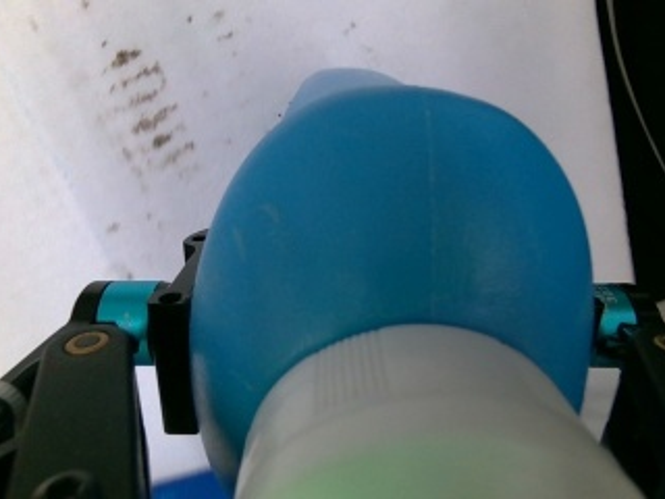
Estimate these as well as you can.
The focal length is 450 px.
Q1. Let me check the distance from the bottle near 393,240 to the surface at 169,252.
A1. 0.216 metres

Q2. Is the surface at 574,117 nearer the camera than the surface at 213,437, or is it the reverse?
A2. The surface at 213,437

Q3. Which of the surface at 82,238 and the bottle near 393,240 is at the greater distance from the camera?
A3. The surface at 82,238

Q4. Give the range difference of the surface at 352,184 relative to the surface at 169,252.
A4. -0.185 metres

